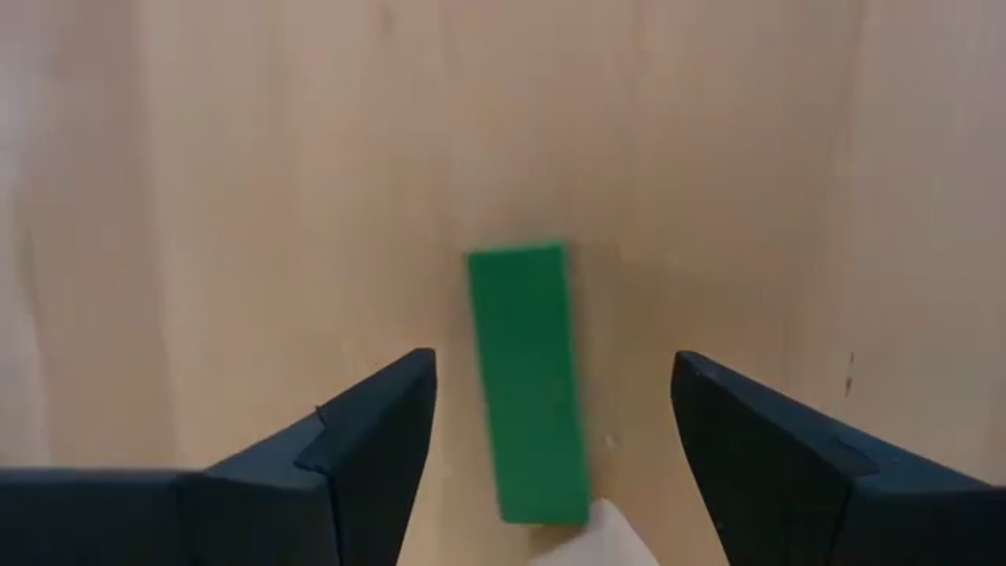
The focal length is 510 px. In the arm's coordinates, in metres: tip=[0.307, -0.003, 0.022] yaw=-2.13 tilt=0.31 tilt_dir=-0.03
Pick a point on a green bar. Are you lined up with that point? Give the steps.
Green bar: at (519, 275)
Spot straight below the gripper: (561, 355)
Offset right in the image ≈ -0.011 m
Offset up in the image ≈ 0.021 m
Image right, in the arm's axes = (cos(yaw), sin(yaw)) = (cos(-2.13), sin(-2.13)) = (-0.531, -0.848)
Image up, in the arm's axes = (-sin(yaw), cos(yaw)) = (0.848, -0.531)
Move = offset right · image right + offset up · image up = -0.011 · (-0.531, -0.848) + 0.021 · (0.848, -0.531) = (0.024, -0.002) m
Goal = tip + move = (0.307, -0.003) + (0.024, -0.002) = (0.331, -0.005) m
Distance to move = √(0.024² + (-0.002)²) = 0.024 m
Lined up (within 0.02 m)? 0.024 ≥ 0.02, so no
